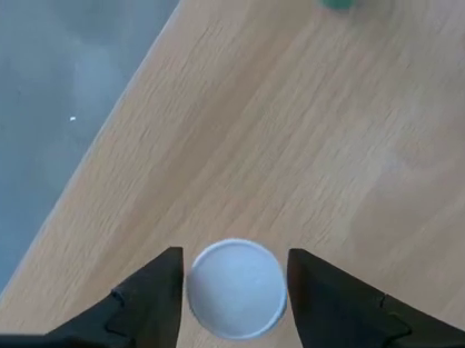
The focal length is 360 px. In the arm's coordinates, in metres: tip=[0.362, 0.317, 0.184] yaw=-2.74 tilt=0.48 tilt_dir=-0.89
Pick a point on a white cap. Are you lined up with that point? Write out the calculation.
White cap: pixel (235, 277)
Spot straight below the gripper: (242, 266)
Gap right in the picture ~ -0.001 m
Gap up in the picture ~ -0.002 m
Picture right, in the arm's axes = (cos(yaw), sin(yaw)) = (cos(-2.74), sin(-2.74)) = (-0.920, -0.391)
Picture up, in the arm's axes = (-sin(yaw), cos(yaw)) = (0.391, -0.920)
Move = gap right * picture right + gap up * picture up = -0.001 * (-0.920, -0.391) + (-0.002) * (0.391, -0.920) = (0.000, 0.002) m
Target = tip + move = (0.362, 0.317) + (0.000, 0.002) = (0.362, 0.319) m
Distance to move = sqrt(0.000**2 + 0.002**2) = 0.002 m
Lined up (within 0.02 m)? 0.002 < 0.02, so yes
